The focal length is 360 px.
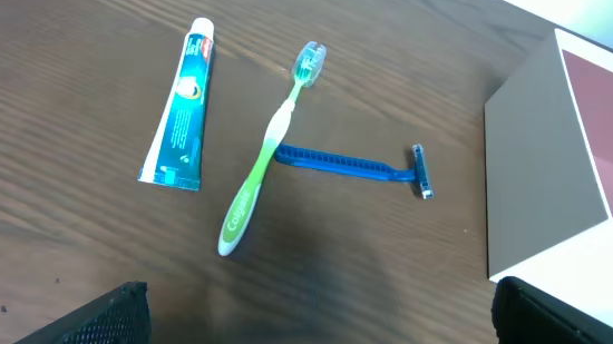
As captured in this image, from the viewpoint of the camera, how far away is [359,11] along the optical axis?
1.272 feet

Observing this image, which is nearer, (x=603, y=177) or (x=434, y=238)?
(x=434, y=238)

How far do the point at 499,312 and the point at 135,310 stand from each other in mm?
91

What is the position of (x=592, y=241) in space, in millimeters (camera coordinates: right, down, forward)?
(146, 35, 180)

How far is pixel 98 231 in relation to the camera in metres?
0.195

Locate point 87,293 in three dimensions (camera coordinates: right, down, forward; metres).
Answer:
(-0.107, 0.059, 0.178)

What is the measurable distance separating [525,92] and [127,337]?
315 mm

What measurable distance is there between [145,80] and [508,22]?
18.38 inches

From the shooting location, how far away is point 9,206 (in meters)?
0.190

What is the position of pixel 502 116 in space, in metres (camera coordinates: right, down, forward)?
(0.171, -0.049, 0.310)

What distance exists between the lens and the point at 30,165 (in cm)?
20.4

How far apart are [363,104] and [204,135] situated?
137mm

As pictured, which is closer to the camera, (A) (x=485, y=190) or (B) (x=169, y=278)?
(B) (x=169, y=278)

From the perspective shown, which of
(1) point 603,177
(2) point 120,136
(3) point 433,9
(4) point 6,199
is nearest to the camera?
(4) point 6,199

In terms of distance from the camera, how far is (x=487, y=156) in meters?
0.311

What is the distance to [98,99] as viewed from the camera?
0.240m

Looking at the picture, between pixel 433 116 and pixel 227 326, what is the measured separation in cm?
24.4

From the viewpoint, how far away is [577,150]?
20.5 cm

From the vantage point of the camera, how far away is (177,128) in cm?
22.5

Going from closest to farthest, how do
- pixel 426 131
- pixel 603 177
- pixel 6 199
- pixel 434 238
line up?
pixel 6 199, pixel 434 238, pixel 426 131, pixel 603 177

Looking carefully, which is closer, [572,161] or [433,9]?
[572,161]

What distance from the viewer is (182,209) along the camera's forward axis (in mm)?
214

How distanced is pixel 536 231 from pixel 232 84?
231 mm
